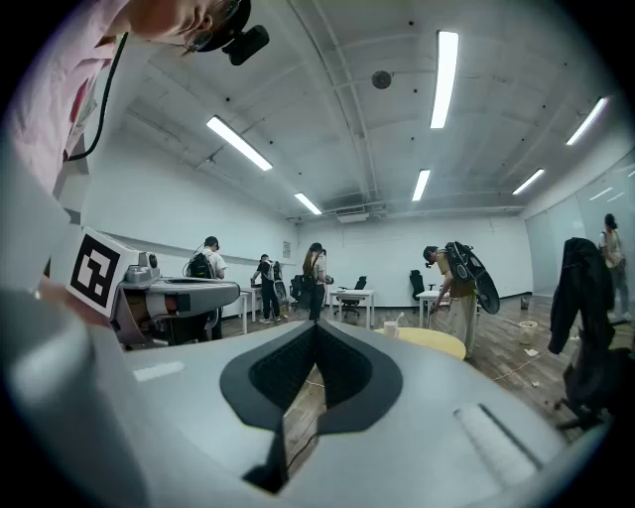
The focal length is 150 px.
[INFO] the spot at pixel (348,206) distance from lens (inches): 155
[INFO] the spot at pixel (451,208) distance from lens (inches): 124
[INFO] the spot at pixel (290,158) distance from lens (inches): 107
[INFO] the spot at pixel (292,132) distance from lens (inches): 84
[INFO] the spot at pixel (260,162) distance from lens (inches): 82
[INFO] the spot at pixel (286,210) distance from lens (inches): 181
